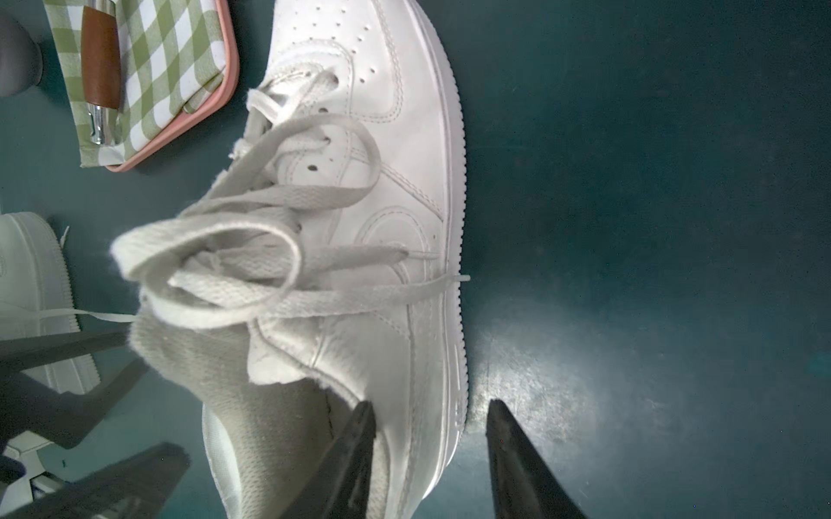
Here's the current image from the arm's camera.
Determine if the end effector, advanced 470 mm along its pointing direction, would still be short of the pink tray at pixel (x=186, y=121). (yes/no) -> No.
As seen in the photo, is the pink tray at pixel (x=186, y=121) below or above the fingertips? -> Above.
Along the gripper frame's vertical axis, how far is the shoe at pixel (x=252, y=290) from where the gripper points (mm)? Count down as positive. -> -37
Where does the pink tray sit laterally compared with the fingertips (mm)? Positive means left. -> +202
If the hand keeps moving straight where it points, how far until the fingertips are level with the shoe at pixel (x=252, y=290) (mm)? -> 16
